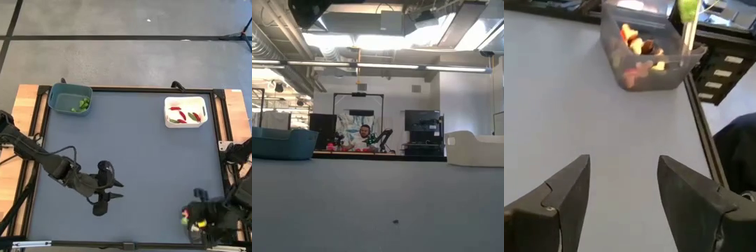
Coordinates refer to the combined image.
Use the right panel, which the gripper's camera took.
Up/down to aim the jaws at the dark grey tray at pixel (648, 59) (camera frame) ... up
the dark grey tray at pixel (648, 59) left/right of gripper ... right
